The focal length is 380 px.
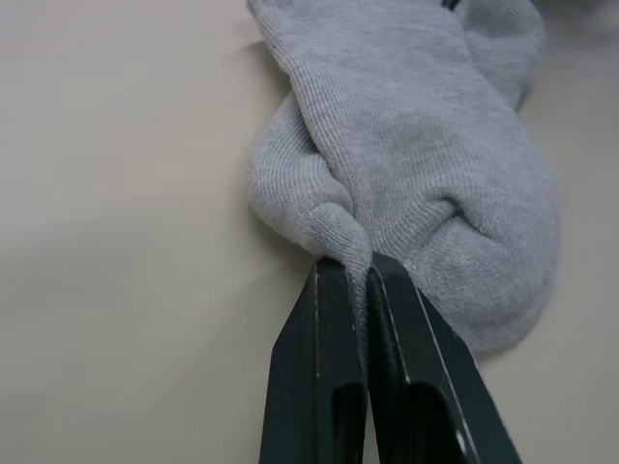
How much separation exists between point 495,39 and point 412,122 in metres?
0.083

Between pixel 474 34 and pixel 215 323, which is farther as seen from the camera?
pixel 474 34

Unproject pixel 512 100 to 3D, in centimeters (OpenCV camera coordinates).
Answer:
(8.2, -5.3, 15.1)

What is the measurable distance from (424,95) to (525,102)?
0.184 feet

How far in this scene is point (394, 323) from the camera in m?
0.067

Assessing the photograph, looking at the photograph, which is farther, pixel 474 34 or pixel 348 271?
pixel 474 34

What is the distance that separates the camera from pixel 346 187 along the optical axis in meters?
0.101

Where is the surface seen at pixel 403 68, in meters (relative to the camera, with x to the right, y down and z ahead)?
(0.034, -0.059, 0.135)

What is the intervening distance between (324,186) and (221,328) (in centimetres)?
4.5

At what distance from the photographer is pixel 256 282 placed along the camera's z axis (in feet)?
0.339

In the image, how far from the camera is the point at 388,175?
4.26 inches

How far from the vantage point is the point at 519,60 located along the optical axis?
15.4 cm

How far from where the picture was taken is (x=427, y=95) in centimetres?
12.9

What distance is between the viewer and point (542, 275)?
0.101 meters

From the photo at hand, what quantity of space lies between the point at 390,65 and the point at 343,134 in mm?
46

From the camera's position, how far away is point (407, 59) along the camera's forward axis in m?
0.138

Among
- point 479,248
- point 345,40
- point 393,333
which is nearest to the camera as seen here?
point 393,333

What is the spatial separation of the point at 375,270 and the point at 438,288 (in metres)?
0.023

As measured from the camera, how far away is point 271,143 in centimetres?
10.9

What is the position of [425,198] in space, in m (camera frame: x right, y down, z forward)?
(0.032, -0.009, 0.103)

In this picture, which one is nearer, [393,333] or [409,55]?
[393,333]

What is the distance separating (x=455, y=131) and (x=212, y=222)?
7.8 cm

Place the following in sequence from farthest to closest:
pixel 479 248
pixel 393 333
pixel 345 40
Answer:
1. pixel 345 40
2. pixel 479 248
3. pixel 393 333
